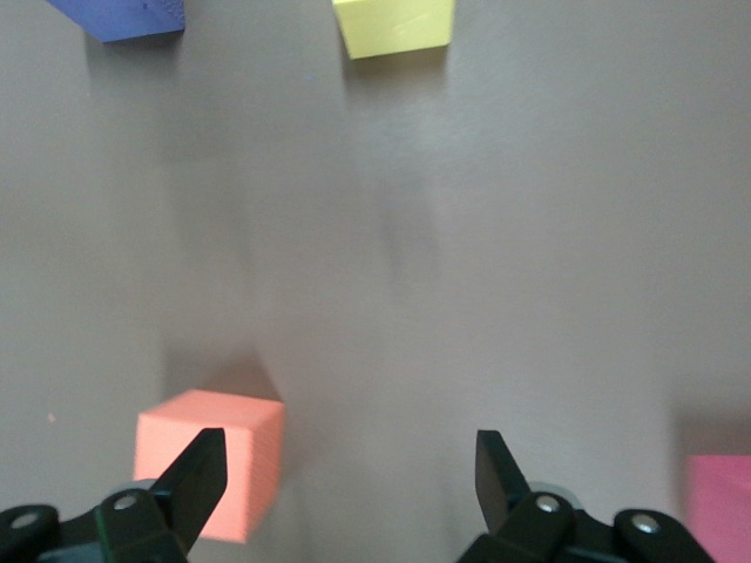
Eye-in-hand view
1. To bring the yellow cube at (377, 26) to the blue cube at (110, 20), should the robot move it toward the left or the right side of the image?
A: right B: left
B
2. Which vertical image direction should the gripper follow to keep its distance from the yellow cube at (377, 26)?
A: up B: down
B
